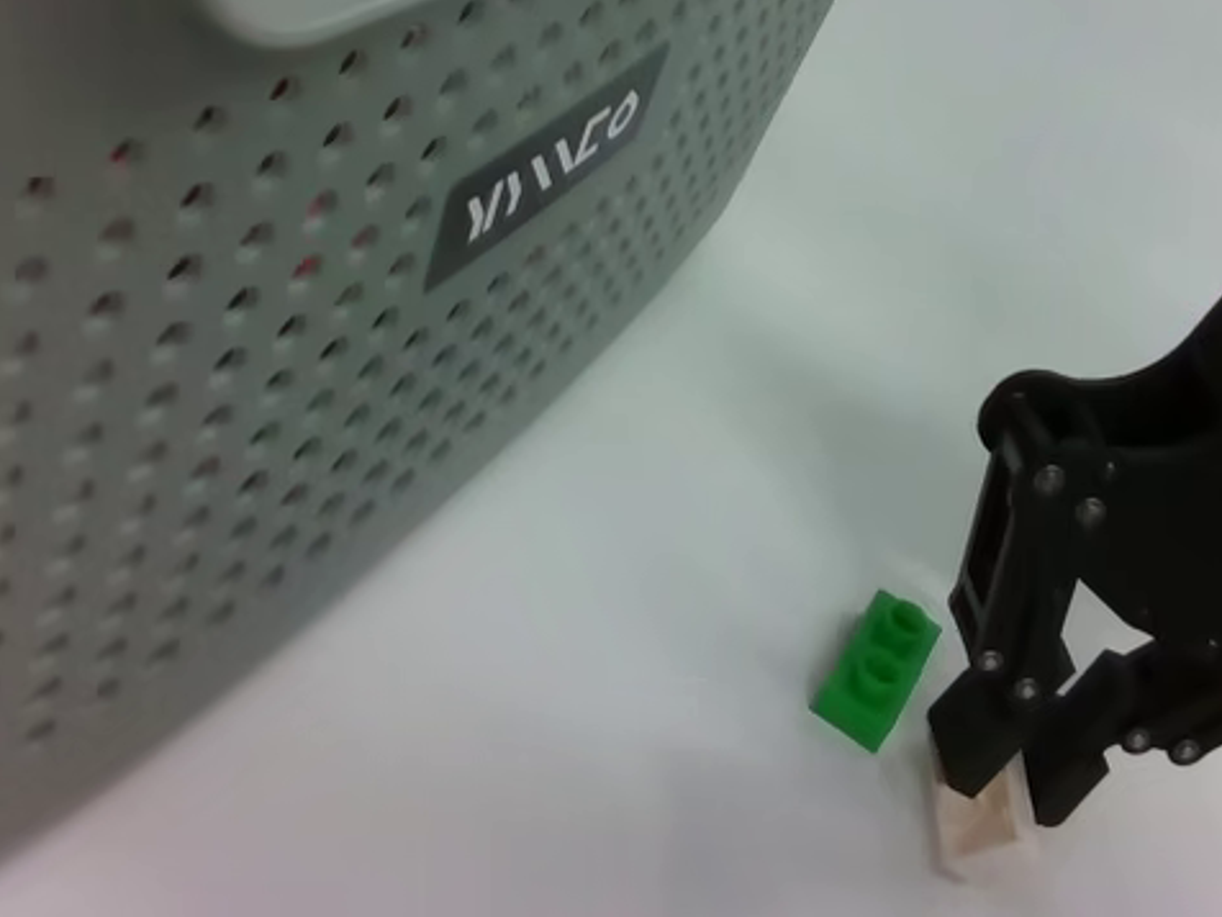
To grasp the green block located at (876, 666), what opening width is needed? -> 1.6 centimetres.
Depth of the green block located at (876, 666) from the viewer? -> 30.7 centimetres.
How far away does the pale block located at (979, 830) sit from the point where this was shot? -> 29.4 centimetres.
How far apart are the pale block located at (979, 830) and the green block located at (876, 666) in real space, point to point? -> 3.5 centimetres.
